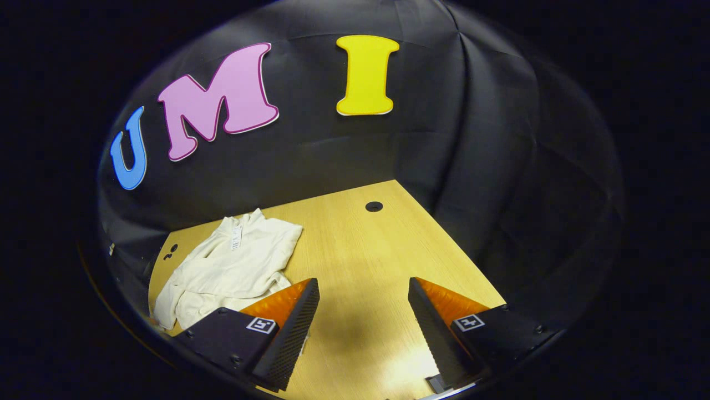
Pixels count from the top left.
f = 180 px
State how much farther from the camera the surface at (491, 263) is than the surface at (364, 76). Answer: 8.5in
State how much farther from the camera the surface at (491, 210) is than the surface at (292, 79). Answer: 9.3in
State how much farther from the camera the surface at (208, 209) is than the surface at (287, 245). Answer: 3.9in
Quick one: depth of the surface at (286, 105)? Answer: 14.4in
Calculate the distance from the surface at (364, 76) to the surface at (491, 210). Answer: 27.2in
